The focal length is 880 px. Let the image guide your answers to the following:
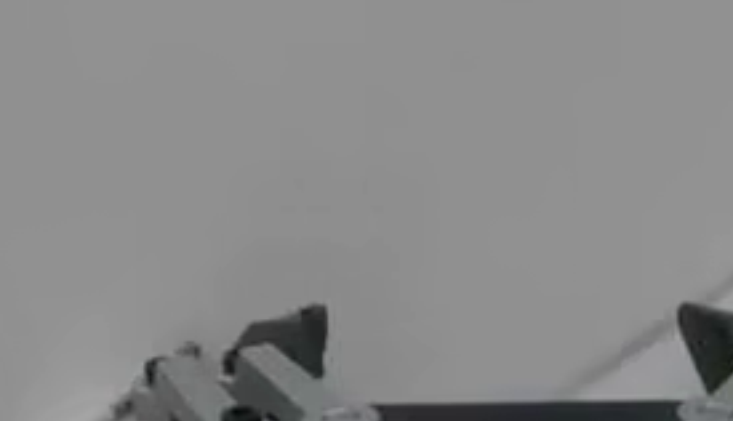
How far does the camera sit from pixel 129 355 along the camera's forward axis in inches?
31.64

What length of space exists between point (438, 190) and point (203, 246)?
0.206m

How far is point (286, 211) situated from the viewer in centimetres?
74.7

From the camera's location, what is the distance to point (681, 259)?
0.703 metres

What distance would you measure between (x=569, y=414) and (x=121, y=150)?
63.6cm

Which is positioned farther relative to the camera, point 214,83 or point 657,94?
point 214,83

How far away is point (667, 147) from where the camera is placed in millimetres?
681

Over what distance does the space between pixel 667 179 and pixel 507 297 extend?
0.164 m

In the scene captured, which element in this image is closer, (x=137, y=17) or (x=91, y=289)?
(x=137, y=17)

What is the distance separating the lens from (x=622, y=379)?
70.0cm

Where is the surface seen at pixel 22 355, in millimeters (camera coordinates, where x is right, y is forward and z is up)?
(-299, 822, -124)

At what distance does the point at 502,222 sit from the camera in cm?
71.9

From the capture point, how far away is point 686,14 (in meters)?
0.651

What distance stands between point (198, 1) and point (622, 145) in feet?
1.187

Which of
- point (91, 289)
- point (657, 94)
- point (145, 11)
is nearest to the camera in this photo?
point (657, 94)

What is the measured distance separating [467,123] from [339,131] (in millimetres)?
105

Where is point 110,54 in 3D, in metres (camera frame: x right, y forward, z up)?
(-0.209, 0.738, 0.130)

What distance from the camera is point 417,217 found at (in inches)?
28.72

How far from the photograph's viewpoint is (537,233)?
0.717 metres

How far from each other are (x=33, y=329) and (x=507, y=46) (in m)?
0.481

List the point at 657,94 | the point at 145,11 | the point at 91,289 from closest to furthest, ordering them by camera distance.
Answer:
the point at 657,94
the point at 145,11
the point at 91,289

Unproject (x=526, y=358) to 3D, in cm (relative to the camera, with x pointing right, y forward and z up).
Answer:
(13.7, 74.6, -12.3)
